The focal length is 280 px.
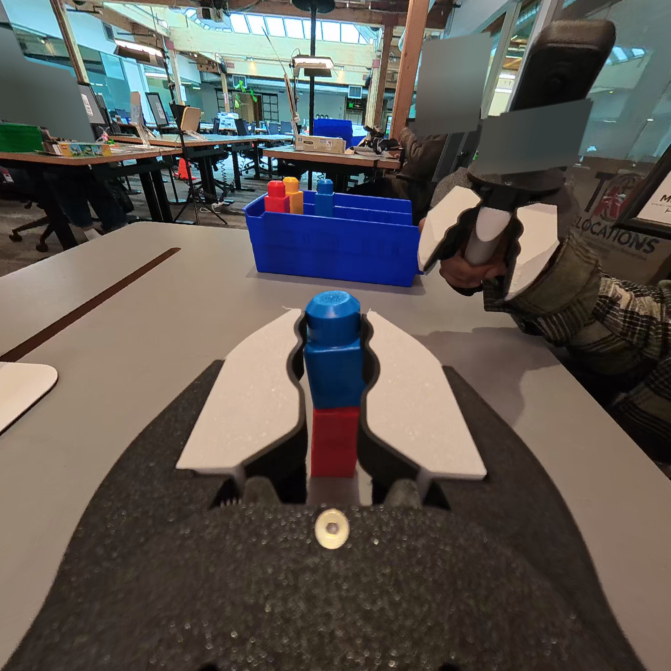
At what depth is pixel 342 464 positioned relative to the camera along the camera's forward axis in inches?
7.52

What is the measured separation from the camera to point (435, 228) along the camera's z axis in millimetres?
207

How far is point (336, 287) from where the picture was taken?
0.455 metres

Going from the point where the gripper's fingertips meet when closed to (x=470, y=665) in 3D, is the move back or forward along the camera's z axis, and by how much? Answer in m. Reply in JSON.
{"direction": "back", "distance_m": 0.107}

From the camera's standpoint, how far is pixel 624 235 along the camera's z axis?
2153 millimetres

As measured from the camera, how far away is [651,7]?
7.428 ft

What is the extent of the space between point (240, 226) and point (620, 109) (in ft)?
12.027

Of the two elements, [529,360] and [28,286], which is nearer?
[529,360]

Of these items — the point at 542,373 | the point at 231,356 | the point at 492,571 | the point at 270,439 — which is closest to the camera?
the point at 492,571

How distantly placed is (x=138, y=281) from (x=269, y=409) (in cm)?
45.9

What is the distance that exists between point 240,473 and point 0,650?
0.610 feet

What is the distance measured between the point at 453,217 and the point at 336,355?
0.504ft

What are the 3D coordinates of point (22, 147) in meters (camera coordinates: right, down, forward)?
(-1.844, -1.106, 1.657)

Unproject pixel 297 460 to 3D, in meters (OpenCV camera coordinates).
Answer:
(-0.010, 0.034, 0.076)

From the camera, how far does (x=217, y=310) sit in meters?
0.376

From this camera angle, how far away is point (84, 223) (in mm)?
2233

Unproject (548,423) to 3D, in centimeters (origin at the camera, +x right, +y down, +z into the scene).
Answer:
(19.6, 8.1, 25.9)

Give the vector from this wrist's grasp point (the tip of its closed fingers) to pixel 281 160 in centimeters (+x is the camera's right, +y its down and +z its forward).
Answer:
(-32.3, -103.5, 153.4)

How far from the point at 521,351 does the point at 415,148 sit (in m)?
1.852

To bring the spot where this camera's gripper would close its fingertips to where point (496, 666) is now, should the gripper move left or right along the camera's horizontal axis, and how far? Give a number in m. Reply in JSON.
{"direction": "right", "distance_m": 0.022}

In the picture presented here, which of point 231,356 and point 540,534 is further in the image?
point 231,356

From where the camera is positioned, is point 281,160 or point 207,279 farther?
point 281,160

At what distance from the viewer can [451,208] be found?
0.219 m

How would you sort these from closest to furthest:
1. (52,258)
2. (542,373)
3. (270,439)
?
(270,439), (542,373), (52,258)

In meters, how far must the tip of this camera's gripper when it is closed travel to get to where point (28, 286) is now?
0.492

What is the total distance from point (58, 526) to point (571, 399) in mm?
424

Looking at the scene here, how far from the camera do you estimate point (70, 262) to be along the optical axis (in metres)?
0.458
